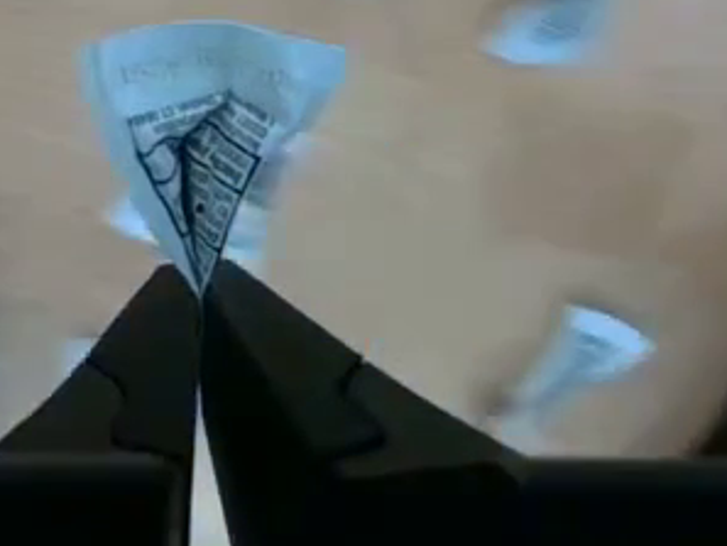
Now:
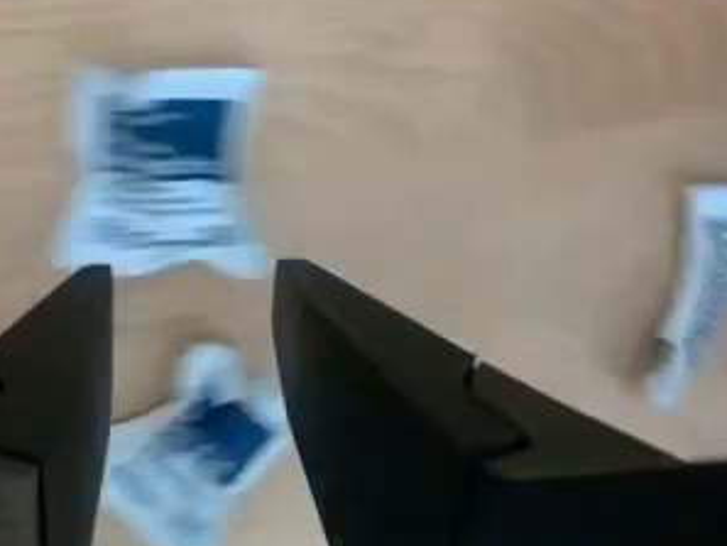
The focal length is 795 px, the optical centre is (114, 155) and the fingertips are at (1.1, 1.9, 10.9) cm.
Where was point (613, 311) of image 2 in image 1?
[487, 369]
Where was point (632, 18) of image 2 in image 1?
[593, 176]
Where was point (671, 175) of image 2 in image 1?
[565, 294]
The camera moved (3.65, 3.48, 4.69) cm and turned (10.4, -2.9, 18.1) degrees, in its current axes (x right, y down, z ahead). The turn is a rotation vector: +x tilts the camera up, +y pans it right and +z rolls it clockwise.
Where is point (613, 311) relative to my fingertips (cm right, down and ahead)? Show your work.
Same point in image 1: (487, 369)
Lens distortion: small
With the camera's turn undone = (487, 369) rotated by (-10.4, 2.9, -18.1) degrees = (635, 391)
Disparity in y = 391 − 311 = 80 px
Pixels from centre = 391 − 155 = 236 px
Depth = (focal length × move down − pixels from centre × move ahead) / disparity = (795 × 3.48 − 236 × 4.69) / 80 = (2766.6 − 1106.84) / 80 = 1659.76 / 80 = 20.7 cm
Right of the camera = (x − centre x) × depth / focal length = (613 − 114) × 20.7 / 795 = 13.0 cm
Down from the camera = (y − centre y) × depth / focal length = (311 − 155) × 20.7 / 795 = 4.1 cm
From the fingertips = (right, down, depth) − fingertips = (13.0, 4.1, 20.7) − (1.1, 1.9, 10.9) = (11.9, 2.2, 9.8) cm
Between the fingers? no
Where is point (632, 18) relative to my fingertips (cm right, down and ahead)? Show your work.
Same point in image 1: (593, 176)
Lens distortion: small
With the camera's turn undone = (593, 176) rotated by (-10.4, 2.9, -18.1) degrees = (656, 159)
Disparity in y = 159 − 18 = 141 px
Pixels from centre = 159 − 155 = 4 px
Depth = (focal length × move down − pixels from centre × move ahead) / disparity = (795 × 3.48 − 4 × 4.69) / 141 = (2766.6 − 18.76) / 141 = 2747.84 / 141 = 19.5 cm
Right of the camera ≈ 12.9 cm
Down from the camera ≈ -3.4 cm
From the fingertips = (right, down, depth) − fingertips = (12.9, -3.4, 19.5) − (1.1, 1.9, 10.9) = (11.8, -5.3, 8.6) cm
Between the fingers? no
